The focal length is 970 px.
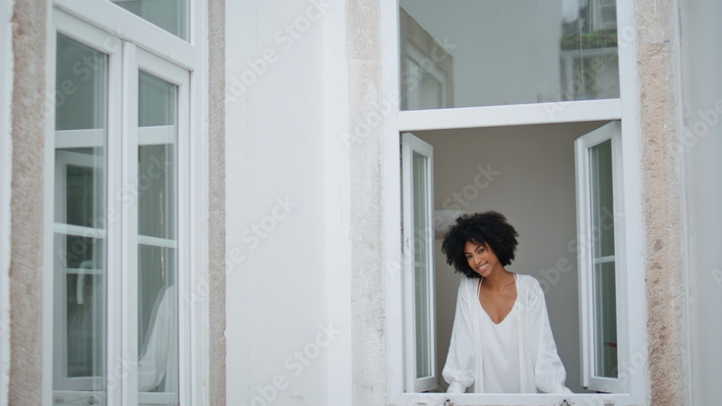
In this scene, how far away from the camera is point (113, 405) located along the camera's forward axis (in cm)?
293

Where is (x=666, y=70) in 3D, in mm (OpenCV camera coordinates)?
(1243, -541, 4008)

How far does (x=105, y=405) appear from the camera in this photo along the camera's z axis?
290 cm

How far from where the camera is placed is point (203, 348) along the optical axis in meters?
3.46

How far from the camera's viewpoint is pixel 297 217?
3963mm

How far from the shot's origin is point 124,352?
299cm

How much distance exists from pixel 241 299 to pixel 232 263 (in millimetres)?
142

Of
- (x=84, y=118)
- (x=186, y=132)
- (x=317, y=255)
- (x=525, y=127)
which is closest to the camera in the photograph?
(x=84, y=118)

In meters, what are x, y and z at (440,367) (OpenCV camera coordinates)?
(0.52, 1.09, 6.49)

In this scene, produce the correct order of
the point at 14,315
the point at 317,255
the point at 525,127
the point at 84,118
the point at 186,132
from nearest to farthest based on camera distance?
the point at 14,315, the point at 84,118, the point at 186,132, the point at 317,255, the point at 525,127

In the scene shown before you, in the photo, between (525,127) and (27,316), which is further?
(525,127)

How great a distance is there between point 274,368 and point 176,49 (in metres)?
1.32

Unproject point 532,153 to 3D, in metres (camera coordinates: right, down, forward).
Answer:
(1.13, -0.32, 6.44)

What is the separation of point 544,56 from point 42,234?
2516 mm

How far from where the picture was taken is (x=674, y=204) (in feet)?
13.0

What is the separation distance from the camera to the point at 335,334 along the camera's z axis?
13.8ft

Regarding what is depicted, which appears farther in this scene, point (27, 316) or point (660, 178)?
point (660, 178)

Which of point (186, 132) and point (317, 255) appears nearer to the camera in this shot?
point (186, 132)

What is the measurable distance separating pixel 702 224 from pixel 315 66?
1.72 metres

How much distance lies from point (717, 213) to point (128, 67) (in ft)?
7.67

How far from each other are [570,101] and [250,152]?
1.38 m

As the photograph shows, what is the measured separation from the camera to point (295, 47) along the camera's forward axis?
4061 mm

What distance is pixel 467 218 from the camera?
16.9 ft
